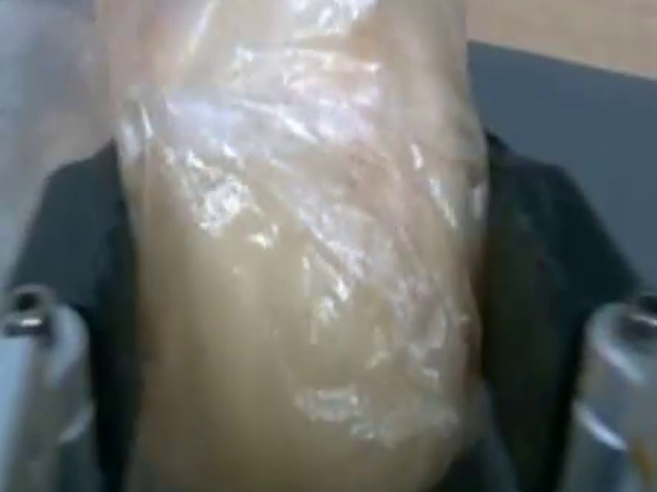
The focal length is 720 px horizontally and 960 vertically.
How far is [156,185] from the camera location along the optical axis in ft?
0.32

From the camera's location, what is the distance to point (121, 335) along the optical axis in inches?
3.47

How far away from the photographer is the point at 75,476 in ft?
0.26

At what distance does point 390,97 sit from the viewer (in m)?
0.10

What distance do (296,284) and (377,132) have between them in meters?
0.02

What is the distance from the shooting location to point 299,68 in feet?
0.34

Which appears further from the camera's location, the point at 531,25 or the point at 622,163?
the point at 531,25

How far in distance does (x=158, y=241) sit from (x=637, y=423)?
0.06 meters

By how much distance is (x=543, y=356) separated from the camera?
0.09m

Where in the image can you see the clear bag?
[291,226]

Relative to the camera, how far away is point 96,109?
0.12m

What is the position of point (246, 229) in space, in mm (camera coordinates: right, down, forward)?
(-11, -2, 94)

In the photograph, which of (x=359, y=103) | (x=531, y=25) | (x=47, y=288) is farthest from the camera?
(x=531, y=25)

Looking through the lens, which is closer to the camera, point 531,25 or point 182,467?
point 182,467

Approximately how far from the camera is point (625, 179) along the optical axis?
167 millimetres

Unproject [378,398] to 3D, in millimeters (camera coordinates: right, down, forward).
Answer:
(6, 15, 96)

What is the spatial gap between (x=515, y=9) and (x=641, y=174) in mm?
69

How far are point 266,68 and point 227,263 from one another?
0.02 metres
